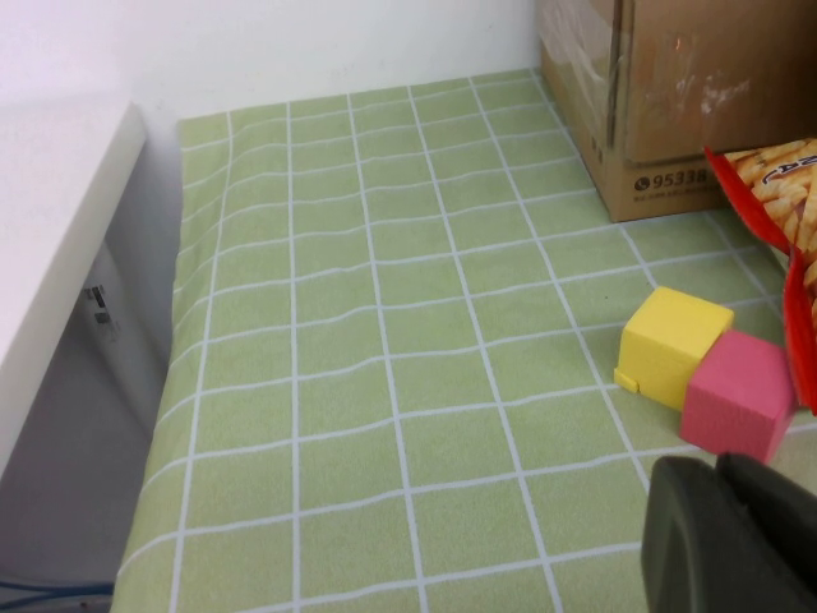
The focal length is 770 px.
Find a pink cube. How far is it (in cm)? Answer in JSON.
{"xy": [737, 395], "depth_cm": 30.9}
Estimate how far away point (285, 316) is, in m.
0.436
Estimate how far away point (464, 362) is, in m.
0.392
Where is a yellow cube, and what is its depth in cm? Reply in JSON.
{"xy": [672, 344], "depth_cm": 33.4}
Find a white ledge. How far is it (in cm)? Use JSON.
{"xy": [52, 230], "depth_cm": 49.0}
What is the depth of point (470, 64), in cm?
63.2
